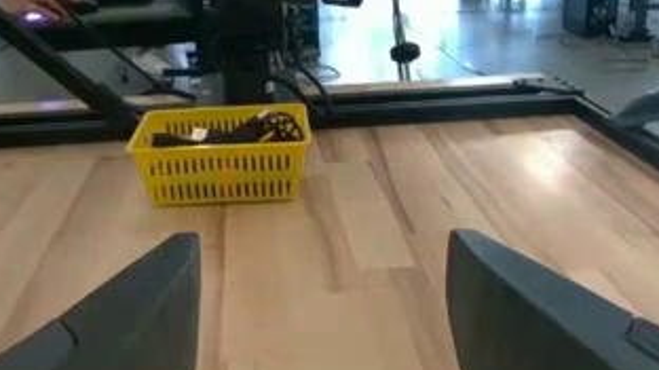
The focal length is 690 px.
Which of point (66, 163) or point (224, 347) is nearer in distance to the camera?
point (224, 347)

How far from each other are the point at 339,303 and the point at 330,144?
0.297 metres

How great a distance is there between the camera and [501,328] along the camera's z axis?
0.091m

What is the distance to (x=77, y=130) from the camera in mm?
738

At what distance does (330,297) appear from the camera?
17.95 inches

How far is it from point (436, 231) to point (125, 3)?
3.083 ft

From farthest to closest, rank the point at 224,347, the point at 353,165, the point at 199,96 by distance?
the point at 199,96 → the point at 353,165 → the point at 224,347

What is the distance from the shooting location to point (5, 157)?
0.706 m

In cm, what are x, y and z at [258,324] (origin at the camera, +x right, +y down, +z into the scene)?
(-4.4, 8.5, 42.6)

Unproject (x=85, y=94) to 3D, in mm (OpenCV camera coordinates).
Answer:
(-264, -98, 717)

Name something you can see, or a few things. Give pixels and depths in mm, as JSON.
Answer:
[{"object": "table", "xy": [334, 307], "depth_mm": 443}]

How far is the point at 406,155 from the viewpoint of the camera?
0.690 m

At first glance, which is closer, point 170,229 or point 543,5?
point 170,229

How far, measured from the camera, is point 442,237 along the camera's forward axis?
52.9cm

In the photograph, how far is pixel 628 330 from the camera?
0.254 feet

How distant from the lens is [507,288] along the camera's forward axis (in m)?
0.089

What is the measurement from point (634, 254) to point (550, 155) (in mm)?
194

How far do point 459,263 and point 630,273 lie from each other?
1.375 ft
